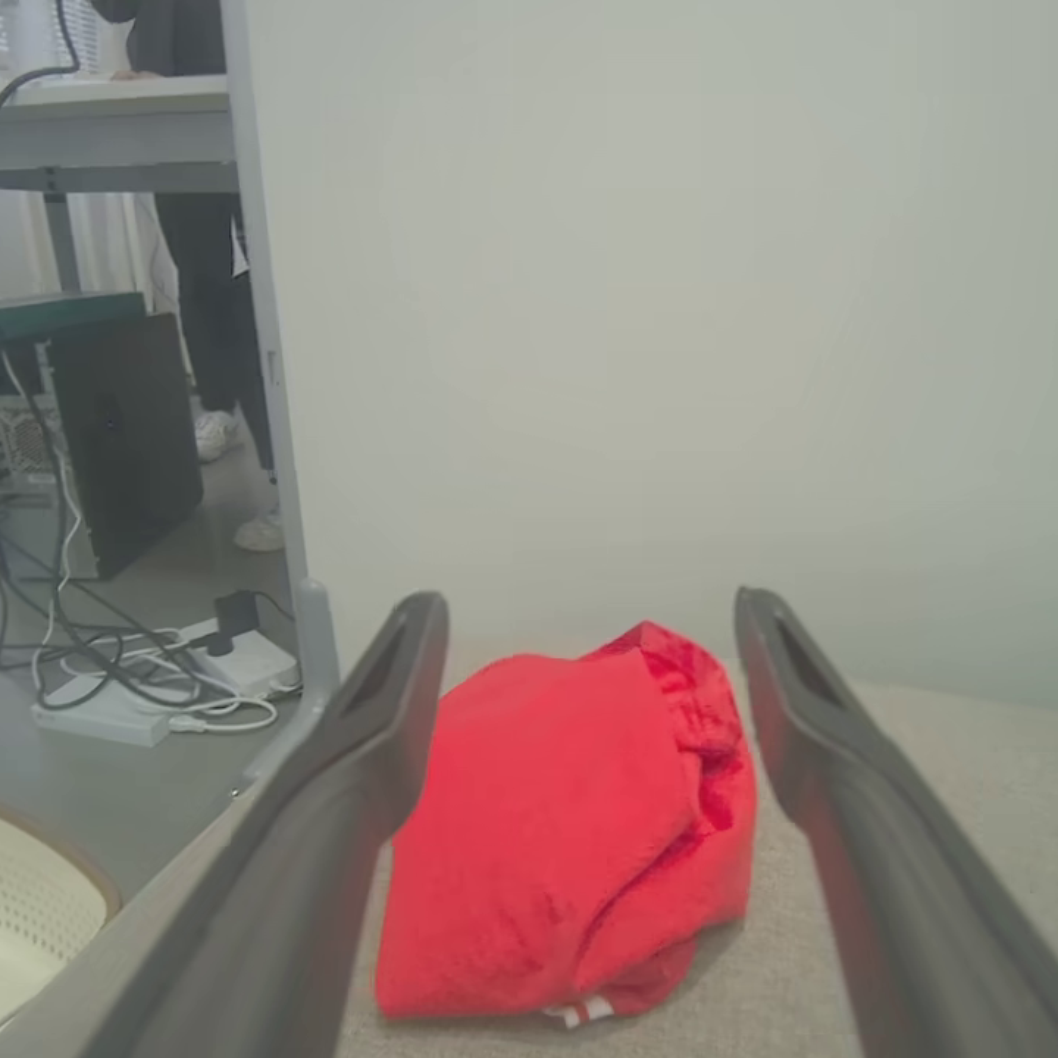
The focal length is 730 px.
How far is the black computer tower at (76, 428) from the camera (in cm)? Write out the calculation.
Actual size: about 47.4 cm
Opposite edges: (57, 329), (105, 577)
Apparent size = sqrt((105 - 57)^2 + (577 - 329)^2) = 253 px
Depth = focal length * actual size / apparent size = 730 * 47.4 / 253 = 136.8 cm
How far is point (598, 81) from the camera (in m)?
0.59
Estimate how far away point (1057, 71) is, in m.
0.52
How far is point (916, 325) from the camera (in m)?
0.60
